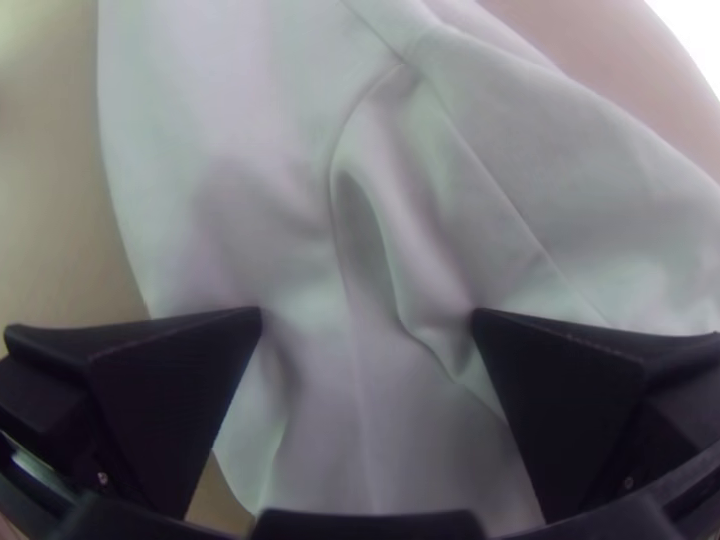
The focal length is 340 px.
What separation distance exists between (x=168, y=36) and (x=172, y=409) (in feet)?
0.527

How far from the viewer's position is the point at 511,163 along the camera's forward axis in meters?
0.109

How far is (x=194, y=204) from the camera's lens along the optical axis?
0.365 ft

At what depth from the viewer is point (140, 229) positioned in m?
0.115

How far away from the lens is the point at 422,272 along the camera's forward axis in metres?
0.109

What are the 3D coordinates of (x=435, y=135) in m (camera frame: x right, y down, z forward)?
(0.026, -0.047, 0.112)

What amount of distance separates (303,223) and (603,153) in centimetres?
12.0

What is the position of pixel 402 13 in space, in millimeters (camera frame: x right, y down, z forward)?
(18, -108, 115)

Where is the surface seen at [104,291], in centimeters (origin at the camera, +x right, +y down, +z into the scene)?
(-11.5, 1.4, 12.4)

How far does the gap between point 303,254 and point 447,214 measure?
0.162ft

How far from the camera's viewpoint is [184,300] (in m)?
0.111

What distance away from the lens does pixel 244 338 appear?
0.318 feet

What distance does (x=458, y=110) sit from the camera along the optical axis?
0.365ft

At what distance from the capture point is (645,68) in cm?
13.7

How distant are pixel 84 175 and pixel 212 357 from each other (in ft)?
0.427

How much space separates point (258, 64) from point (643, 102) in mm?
215

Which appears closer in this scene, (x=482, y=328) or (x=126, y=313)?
(x=482, y=328)

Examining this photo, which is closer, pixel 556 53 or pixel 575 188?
pixel 575 188

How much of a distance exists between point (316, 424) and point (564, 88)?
16.0 cm

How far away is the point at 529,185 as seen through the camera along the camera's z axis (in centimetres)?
10.8

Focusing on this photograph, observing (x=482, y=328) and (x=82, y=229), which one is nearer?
(x=482, y=328)
